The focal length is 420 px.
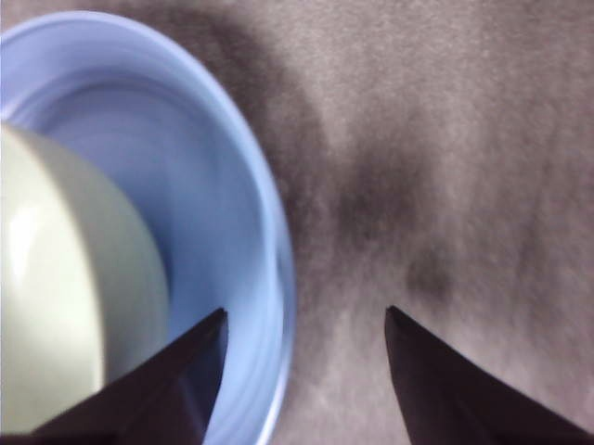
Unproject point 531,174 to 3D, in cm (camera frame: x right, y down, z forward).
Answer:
(6.7, -1.4, 12.4)

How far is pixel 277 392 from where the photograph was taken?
135 millimetres

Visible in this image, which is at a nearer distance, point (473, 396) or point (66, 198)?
point (473, 396)

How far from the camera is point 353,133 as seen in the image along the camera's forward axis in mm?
144

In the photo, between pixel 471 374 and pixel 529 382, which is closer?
pixel 471 374

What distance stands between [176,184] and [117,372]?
8.0 centimetres

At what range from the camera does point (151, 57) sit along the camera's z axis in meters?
0.153

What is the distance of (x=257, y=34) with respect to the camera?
157 mm

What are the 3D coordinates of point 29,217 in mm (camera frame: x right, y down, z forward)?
(-91, -1, 138)

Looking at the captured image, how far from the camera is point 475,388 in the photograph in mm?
78

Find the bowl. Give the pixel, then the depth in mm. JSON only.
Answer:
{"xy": [56, 297], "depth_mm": 140}

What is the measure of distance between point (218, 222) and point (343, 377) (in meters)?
0.073

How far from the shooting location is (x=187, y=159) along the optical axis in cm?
16.3

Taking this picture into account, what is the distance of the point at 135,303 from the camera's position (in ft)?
0.394

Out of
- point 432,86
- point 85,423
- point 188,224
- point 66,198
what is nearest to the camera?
point 85,423

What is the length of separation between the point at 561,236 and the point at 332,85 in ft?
0.283

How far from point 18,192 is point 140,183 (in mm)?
44

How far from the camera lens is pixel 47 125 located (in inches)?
7.21
